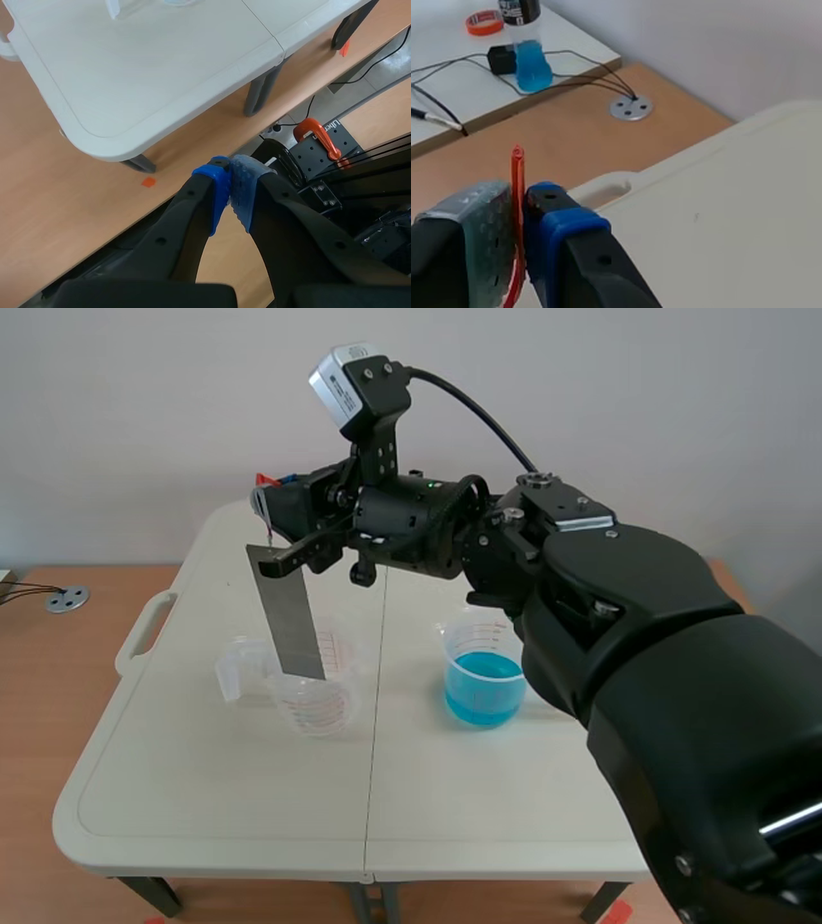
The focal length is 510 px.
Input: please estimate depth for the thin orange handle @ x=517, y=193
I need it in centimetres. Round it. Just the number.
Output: 13
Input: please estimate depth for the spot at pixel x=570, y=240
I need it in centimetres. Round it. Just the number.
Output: 10
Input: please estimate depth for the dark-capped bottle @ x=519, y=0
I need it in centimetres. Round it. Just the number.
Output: 84
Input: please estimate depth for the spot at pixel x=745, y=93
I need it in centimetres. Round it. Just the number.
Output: 80
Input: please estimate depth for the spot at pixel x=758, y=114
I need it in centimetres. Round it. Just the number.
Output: 49
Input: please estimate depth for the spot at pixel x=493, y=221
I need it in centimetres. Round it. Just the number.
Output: 11
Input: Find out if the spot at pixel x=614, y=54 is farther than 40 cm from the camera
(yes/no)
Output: Yes
